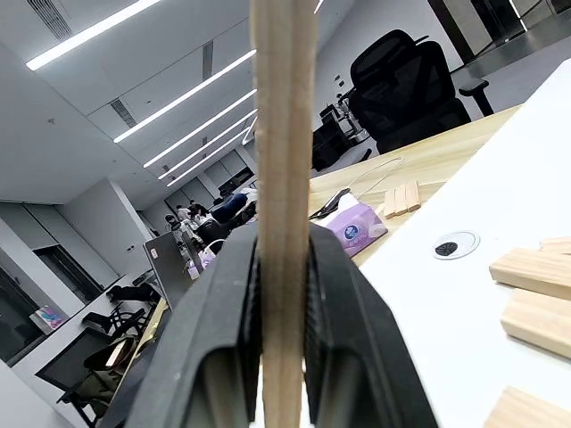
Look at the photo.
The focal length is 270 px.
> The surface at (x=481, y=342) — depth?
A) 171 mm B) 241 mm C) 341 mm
B
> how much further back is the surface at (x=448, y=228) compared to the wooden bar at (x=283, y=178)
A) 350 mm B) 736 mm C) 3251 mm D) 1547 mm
A
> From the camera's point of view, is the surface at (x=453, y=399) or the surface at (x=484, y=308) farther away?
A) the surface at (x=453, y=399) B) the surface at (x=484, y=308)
B
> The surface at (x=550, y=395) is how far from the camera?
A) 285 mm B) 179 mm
B
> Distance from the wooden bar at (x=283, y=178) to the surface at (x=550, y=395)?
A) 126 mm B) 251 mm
B
